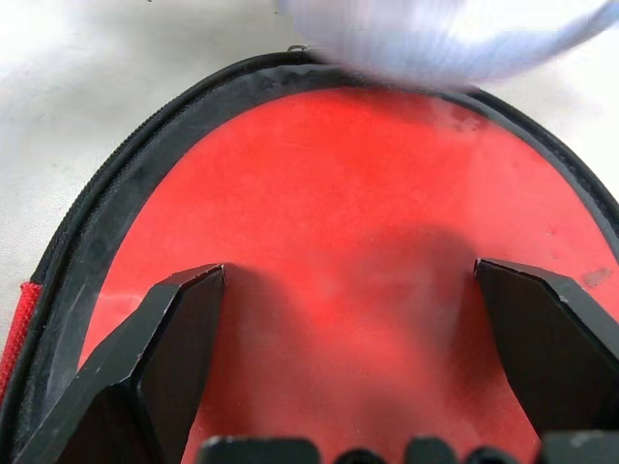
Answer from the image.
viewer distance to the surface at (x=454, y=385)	9.3 cm.
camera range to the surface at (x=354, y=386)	9.3 cm.
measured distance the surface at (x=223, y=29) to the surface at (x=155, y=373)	14.0 cm.
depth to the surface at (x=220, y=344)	9.5 cm.
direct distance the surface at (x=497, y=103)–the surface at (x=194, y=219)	11.3 cm.
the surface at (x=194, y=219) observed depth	10.5 cm.
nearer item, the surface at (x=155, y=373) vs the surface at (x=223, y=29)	The surface at (x=155, y=373).
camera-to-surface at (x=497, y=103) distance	13.6 cm.
